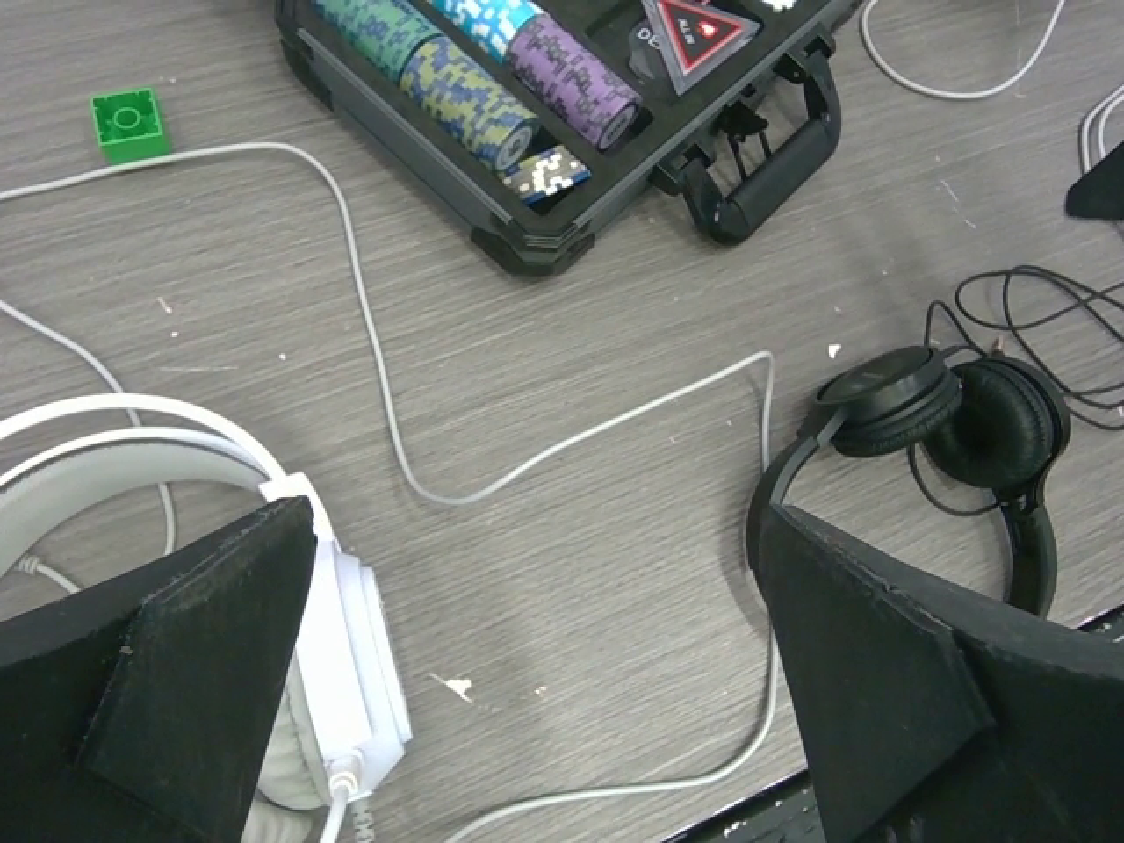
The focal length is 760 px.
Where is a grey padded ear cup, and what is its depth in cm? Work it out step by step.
Pixel: (989, 448)
Endpoints: (974, 486), (1020, 372)
Size in the image = sqrt((1020 - 974)^2 + (486 - 372)^2) = 123 px
True size ≈ 6.4 cm
Distance = focal length * true size / size in the image = 760 * 6.4 / 123 = 39.5 cm
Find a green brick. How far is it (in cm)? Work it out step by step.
Pixel: (127, 109)
Endpoints: (122, 91), (137, 158)
Size in the image = sqrt((137 - 122)^2 + (158 - 91)^2) = 69 px
True size ≈ 3.7 cm
Distance = focal length * true size / size in the image = 760 * 3.7 / 69 = 40.8 cm
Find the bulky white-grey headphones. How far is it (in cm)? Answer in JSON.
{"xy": [338, 738], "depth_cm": 25.7}
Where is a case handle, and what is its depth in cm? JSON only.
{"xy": [731, 215], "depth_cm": 42.9}
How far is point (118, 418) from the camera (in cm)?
37.1
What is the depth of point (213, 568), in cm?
10.5
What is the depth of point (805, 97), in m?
0.46
